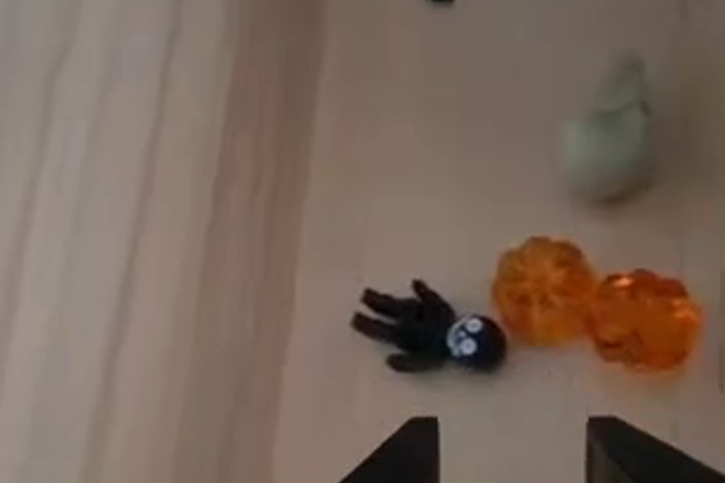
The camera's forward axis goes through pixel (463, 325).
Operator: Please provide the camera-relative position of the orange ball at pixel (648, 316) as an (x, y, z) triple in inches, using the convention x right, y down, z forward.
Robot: (1.5, -0.1, 6.1)
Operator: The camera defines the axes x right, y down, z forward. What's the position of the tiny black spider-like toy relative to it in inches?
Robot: (-0.2, 0.1, 6.6)
